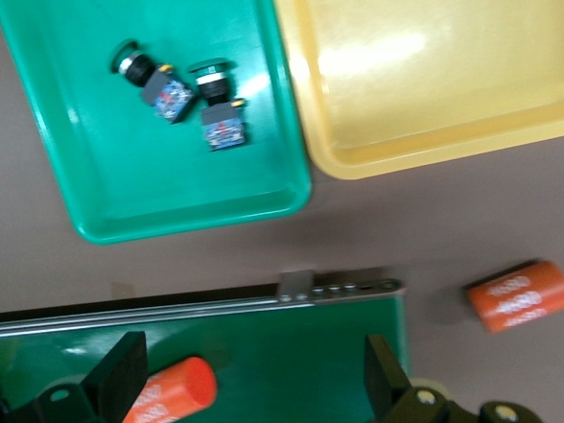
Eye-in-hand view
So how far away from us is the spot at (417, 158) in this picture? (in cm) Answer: Around 32.8cm.
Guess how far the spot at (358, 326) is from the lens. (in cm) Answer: About 33.3cm from the camera.
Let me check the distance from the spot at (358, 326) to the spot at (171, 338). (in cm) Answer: 17.9cm or so.
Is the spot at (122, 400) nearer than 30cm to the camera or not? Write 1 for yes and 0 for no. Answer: 1
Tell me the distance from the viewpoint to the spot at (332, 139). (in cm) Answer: About 35.1cm.
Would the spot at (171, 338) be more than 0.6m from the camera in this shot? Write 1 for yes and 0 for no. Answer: 0
